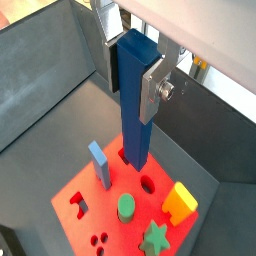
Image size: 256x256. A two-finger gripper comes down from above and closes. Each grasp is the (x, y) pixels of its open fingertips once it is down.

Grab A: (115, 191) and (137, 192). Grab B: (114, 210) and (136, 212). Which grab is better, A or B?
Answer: B

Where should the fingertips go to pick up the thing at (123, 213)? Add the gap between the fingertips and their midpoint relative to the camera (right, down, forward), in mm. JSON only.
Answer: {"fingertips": [[120, 227], [130, 193]], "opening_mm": 54, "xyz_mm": [1, 125, 317]}

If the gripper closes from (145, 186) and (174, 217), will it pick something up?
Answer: No

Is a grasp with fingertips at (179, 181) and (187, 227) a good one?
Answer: Yes

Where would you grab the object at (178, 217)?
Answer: [[165, 187], [194, 219]]

